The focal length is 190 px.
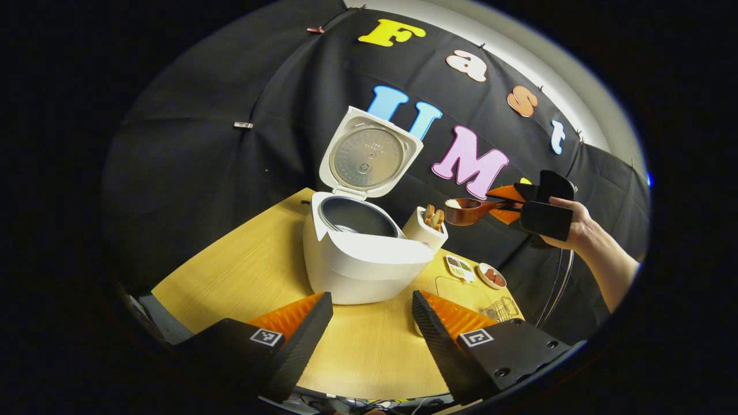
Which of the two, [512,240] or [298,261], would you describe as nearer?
[298,261]

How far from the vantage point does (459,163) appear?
2.530 ft

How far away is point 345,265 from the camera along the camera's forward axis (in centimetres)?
25.8

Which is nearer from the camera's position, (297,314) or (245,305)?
(297,314)

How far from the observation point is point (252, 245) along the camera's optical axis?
38.9 cm

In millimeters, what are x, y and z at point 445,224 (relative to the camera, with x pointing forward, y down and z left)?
(889, 81, -392)

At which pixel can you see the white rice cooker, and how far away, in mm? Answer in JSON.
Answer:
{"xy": [360, 262], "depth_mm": 257}

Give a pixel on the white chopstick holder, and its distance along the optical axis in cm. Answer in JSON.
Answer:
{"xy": [425, 231], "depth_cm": 55.9}

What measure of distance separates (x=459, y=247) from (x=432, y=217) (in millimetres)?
505

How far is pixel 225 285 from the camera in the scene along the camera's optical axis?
0.25 meters

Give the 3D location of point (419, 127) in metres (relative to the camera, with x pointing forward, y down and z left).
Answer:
(0.723, -0.418, -0.221)

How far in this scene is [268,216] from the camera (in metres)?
0.53

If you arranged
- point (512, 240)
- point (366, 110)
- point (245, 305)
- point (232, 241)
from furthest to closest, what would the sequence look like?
1. point (512, 240)
2. point (366, 110)
3. point (232, 241)
4. point (245, 305)

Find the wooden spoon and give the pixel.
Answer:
(464, 211)

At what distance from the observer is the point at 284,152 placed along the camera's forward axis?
75.7cm

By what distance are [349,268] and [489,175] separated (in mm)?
871

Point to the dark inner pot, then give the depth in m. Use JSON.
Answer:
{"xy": [357, 216], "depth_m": 0.521}

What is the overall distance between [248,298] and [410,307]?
0.38 metres

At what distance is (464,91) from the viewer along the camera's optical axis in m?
0.62

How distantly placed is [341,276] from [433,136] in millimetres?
756

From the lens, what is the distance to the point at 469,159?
0.76 metres
